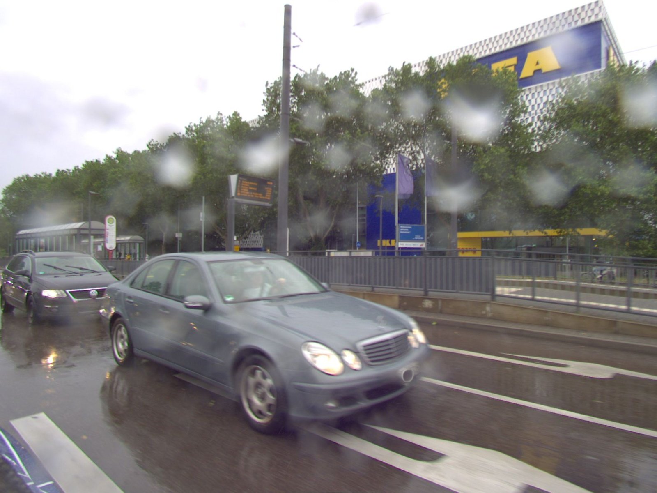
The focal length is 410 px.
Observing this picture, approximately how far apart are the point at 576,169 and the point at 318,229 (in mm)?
24972

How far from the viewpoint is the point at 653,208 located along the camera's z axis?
28.6 meters

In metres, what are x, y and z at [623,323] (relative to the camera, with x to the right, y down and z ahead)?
(4.52, 1.15, 6.19)

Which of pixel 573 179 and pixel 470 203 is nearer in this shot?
pixel 573 179

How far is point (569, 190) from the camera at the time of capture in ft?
110

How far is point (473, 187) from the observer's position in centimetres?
3692

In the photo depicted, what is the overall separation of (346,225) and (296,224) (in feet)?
51.2

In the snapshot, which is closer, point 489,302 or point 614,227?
point 489,302

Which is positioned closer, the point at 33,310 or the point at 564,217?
the point at 33,310

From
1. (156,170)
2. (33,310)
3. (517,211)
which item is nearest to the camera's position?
(33,310)

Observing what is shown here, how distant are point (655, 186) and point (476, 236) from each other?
102 feet

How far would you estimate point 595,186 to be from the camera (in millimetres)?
28509

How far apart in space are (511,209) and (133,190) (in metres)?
45.2

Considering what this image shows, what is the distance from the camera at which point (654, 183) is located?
26.3m

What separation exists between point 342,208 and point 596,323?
35716 mm

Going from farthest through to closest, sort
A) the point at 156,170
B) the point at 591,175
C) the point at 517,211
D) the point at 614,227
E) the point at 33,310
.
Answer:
the point at 156,170 → the point at 517,211 → the point at 591,175 → the point at 614,227 → the point at 33,310

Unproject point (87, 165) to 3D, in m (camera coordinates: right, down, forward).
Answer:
(-42.81, -14.04, 73.57)

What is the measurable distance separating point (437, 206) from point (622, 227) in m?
16.2

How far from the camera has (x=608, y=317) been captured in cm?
636

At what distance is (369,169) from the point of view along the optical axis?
34.8 metres

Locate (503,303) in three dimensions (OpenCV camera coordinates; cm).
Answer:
(326, 103, 756)

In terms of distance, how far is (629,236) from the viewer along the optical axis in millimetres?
29562

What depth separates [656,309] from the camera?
23.0ft
